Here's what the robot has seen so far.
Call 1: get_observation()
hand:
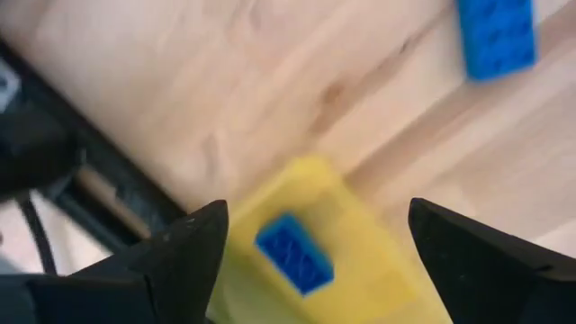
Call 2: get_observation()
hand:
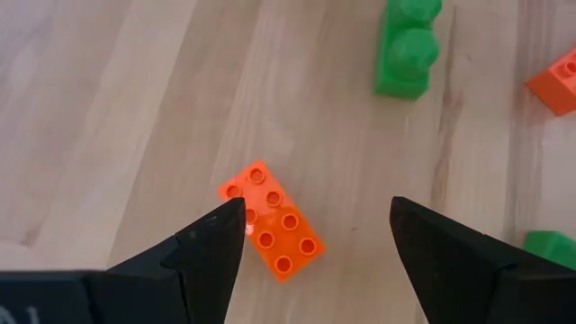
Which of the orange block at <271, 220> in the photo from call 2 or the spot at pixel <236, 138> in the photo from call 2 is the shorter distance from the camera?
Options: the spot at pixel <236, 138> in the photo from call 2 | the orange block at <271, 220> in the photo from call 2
the orange block at <271, 220> in the photo from call 2
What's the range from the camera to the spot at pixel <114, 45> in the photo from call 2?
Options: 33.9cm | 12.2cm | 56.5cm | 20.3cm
20.3cm
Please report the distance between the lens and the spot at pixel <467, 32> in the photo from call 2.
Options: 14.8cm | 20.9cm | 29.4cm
20.9cm
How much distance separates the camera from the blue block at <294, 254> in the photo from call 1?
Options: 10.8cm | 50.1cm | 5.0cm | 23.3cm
23.3cm
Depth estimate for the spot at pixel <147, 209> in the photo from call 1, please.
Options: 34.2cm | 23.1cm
23.1cm
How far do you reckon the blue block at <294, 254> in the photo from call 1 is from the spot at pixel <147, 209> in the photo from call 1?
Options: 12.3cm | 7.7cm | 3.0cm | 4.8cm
12.3cm
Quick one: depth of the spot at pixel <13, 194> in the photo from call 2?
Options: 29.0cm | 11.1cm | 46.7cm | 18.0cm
18.0cm
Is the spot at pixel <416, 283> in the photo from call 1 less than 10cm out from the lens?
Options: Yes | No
No
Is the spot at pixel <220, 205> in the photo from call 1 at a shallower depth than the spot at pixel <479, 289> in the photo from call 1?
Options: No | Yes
No
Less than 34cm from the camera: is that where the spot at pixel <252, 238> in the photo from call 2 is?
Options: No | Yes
Yes
